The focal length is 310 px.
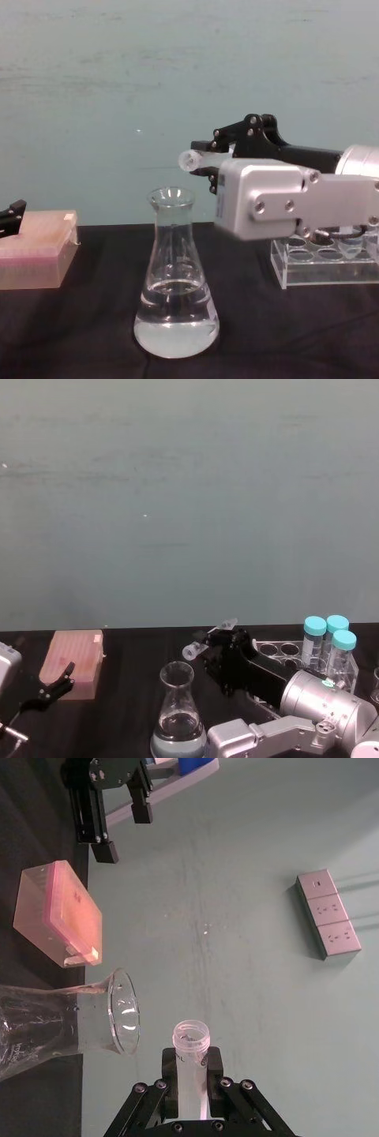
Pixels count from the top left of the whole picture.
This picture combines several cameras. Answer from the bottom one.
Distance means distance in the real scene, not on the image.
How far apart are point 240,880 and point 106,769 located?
75.1 cm

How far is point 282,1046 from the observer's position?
0.73 metres

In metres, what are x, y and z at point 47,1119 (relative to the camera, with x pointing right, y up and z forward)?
(-0.149, -0.181, 0.317)

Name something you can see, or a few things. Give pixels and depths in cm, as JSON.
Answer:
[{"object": "test tube", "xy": [190, 1049], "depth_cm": 14.5}]

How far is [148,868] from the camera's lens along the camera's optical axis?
39.40 inches

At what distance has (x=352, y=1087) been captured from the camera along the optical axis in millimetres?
680

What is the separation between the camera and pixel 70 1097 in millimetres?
371

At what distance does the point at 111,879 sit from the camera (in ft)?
3.29

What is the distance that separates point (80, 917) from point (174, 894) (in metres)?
0.61

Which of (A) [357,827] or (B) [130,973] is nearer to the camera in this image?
(B) [130,973]

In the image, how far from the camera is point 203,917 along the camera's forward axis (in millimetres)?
902

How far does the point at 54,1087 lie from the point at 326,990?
0.65 m

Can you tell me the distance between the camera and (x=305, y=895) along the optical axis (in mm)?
863

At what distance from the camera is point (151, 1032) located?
78.3 cm

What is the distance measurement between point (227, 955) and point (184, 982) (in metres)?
0.14

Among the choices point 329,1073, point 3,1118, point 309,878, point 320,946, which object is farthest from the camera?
point 309,878

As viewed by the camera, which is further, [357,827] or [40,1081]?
[357,827]

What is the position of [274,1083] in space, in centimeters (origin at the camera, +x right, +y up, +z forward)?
(19.0, -30.5, 70.0)
